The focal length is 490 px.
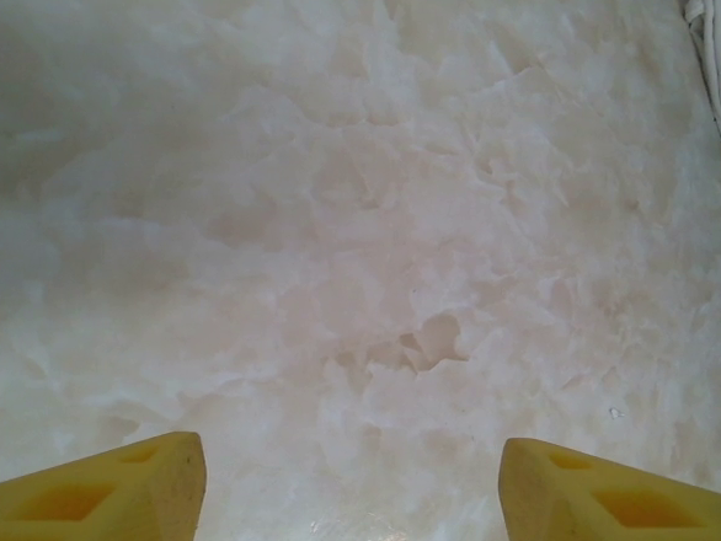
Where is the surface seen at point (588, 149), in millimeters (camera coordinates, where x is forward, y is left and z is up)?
(342, -159, 85)

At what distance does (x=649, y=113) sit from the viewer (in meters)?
0.392

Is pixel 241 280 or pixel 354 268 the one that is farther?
pixel 354 268

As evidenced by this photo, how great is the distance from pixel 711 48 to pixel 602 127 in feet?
0.602

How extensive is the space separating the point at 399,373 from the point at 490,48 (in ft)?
0.681

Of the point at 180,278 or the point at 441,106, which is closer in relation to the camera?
the point at 180,278

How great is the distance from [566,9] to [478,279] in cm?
22.4

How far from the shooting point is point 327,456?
0.689 feet

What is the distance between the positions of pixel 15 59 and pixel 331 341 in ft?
0.527

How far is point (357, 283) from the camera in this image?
23.0cm

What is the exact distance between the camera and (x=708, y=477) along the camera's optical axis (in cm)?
36.9

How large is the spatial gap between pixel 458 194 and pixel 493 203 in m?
0.028

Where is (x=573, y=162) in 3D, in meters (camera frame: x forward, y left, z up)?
(0.331, -0.144, 0.073)

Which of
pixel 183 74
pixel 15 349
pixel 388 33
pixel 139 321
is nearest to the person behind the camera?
pixel 15 349

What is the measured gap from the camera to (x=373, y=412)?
0.225 metres

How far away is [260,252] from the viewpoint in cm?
20.7

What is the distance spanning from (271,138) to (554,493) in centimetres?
18.5

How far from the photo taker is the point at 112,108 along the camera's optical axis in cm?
18.4

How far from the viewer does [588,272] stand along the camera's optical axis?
0.324 m

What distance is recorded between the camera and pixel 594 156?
1.132 feet

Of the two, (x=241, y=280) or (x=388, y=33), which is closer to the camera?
(x=241, y=280)

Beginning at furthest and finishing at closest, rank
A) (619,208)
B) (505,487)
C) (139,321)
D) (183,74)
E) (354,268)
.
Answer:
(619,208) → (354,268) → (183,74) → (139,321) → (505,487)

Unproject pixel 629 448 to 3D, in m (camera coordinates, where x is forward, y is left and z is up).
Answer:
(0.323, -0.181, -0.120)
